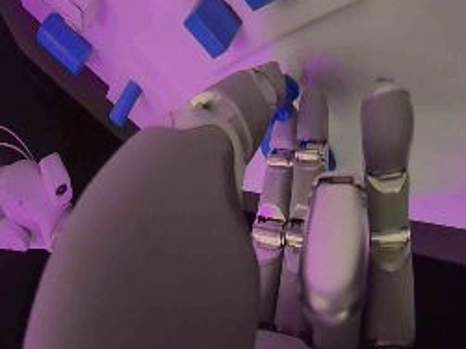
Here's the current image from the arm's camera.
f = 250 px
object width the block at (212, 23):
20 millimetres
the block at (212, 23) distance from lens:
104 millimetres
